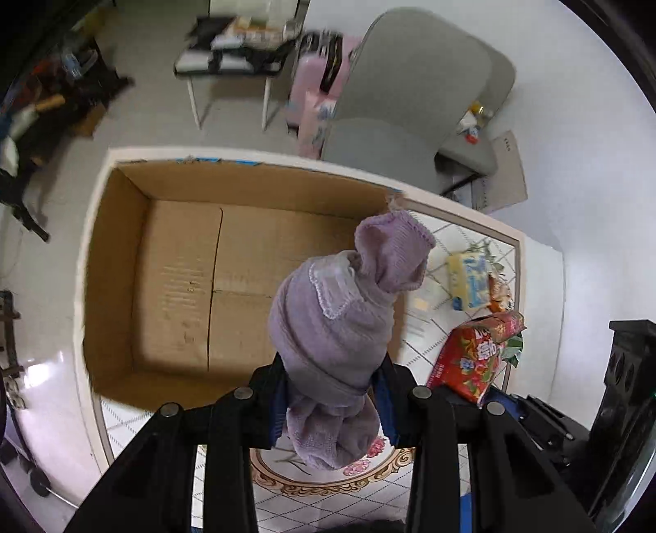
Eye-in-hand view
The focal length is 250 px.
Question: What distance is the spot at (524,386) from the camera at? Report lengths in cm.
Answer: The spot at (524,386) sits about 48 cm away.

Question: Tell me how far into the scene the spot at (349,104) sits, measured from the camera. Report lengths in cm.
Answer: The depth is 64 cm.

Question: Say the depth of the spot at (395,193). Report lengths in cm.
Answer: Around 28 cm.

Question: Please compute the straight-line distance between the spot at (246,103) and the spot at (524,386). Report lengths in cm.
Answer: Around 165 cm.

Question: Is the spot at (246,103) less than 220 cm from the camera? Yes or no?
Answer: yes

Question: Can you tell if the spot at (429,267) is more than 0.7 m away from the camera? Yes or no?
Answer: no

